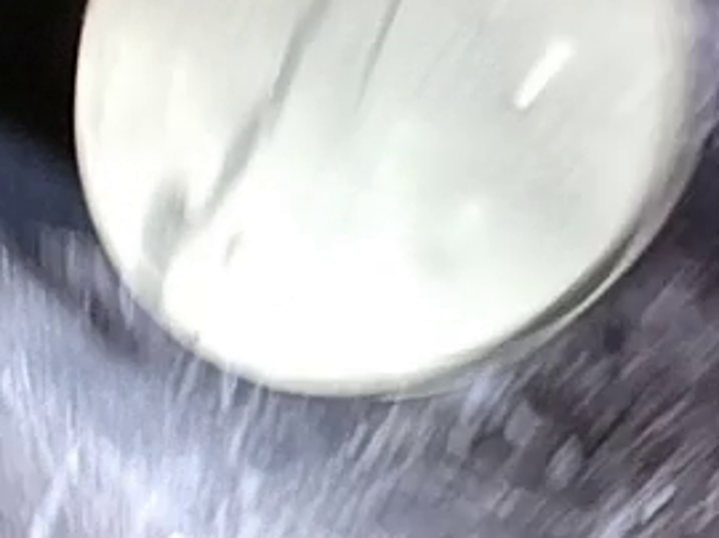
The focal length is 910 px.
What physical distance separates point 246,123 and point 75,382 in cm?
10.7

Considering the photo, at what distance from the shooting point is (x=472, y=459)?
175 mm

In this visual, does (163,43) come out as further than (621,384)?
No

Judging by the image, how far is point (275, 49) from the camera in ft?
0.379

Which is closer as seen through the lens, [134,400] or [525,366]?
[525,366]

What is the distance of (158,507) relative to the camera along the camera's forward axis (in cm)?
19.3

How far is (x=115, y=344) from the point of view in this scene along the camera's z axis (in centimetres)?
19.8

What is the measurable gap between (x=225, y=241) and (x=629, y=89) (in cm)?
5.3

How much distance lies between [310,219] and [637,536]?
0.320 feet

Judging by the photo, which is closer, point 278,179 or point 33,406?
point 278,179

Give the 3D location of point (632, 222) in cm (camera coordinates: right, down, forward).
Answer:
(3.1, -0.6, 10.2)

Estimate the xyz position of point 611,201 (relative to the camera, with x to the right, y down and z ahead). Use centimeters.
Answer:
(2.9, -0.8, 10.2)

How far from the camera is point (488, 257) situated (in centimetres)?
10.6

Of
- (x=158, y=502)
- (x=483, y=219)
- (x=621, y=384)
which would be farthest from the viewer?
(x=158, y=502)

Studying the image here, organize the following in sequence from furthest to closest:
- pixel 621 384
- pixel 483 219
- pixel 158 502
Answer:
pixel 158 502 > pixel 621 384 > pixel 483 219

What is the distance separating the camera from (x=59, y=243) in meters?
0.203

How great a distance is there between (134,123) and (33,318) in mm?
100

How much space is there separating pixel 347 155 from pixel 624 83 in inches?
1.36

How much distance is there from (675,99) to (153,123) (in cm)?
6.7

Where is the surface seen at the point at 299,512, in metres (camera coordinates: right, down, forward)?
(-0.013, 0.050, 0.184)

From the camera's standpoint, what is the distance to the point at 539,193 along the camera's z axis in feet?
0.344

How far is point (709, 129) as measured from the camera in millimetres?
166

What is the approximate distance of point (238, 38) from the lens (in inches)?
4.61
